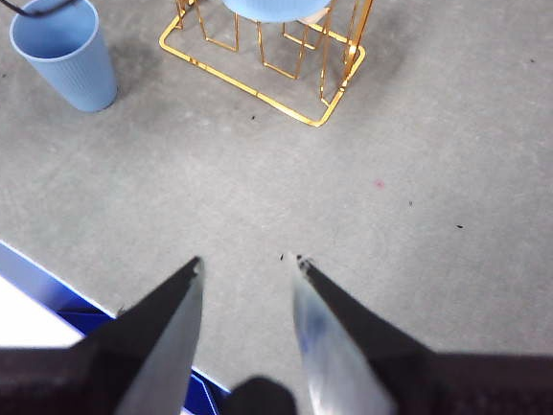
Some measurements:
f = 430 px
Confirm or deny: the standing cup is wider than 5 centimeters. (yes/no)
Yes

